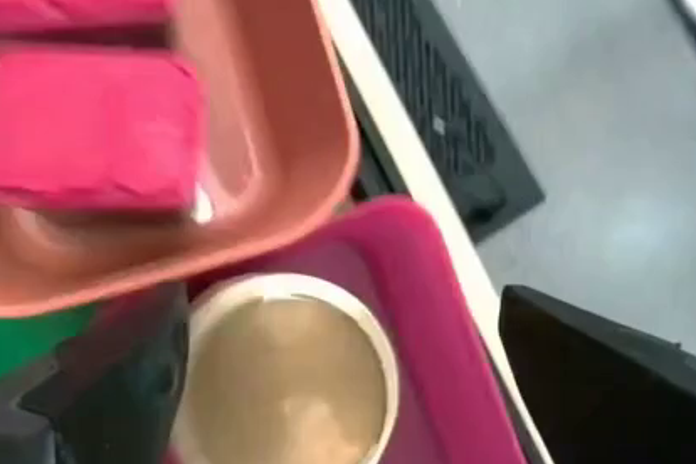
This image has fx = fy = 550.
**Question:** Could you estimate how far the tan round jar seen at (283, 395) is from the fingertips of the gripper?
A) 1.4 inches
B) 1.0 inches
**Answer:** A

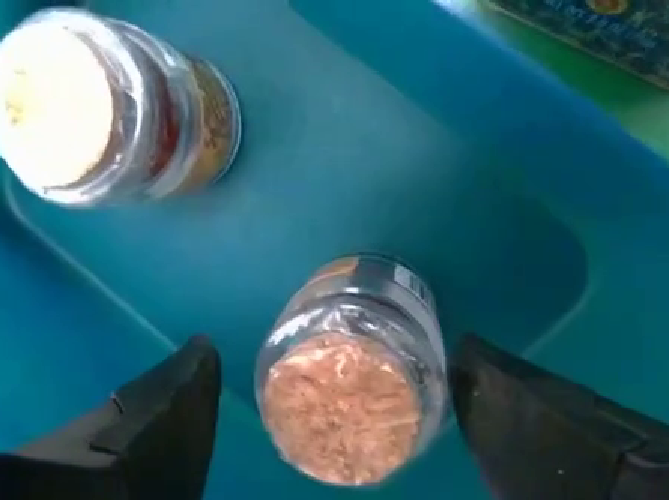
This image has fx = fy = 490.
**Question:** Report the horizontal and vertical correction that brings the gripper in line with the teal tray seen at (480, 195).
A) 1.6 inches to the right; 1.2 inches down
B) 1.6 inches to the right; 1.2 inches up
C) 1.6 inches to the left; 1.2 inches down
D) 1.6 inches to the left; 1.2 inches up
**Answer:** B

